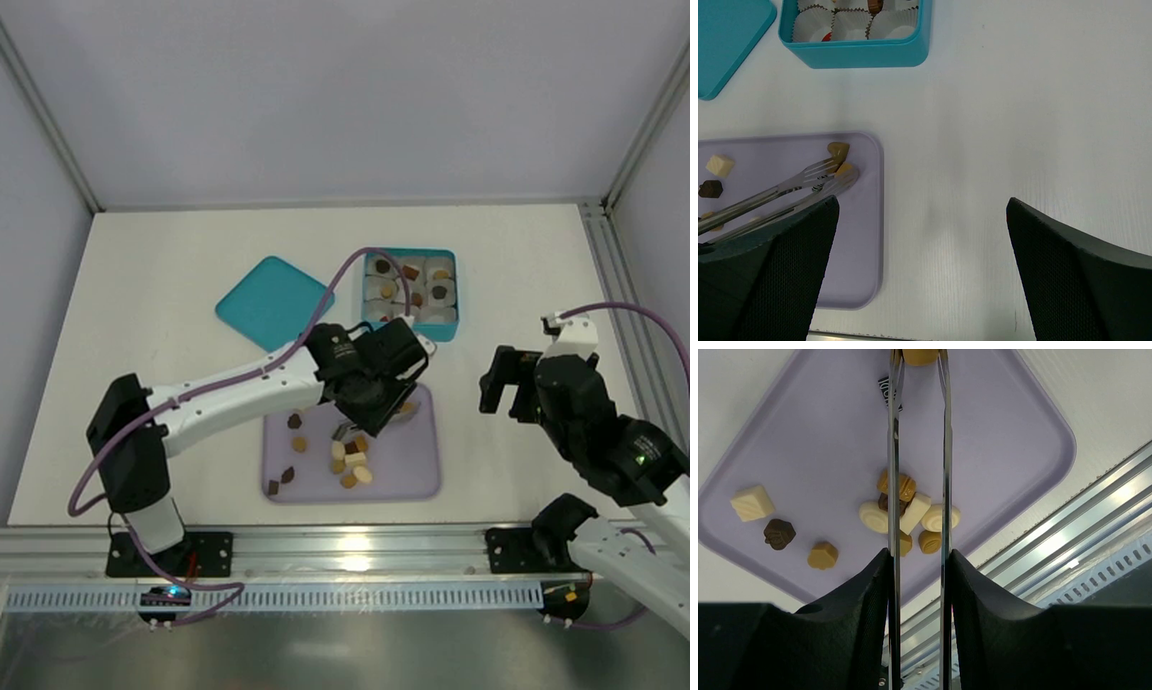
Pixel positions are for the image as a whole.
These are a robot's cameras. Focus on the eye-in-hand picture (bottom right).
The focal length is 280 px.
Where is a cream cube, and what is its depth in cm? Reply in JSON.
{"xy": [752, 502], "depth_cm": 23.7}
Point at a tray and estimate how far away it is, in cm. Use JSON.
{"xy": [1003, 434], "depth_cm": 23.5}
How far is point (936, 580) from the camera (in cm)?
29.5
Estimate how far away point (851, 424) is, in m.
0.225
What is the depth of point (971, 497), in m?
0.262
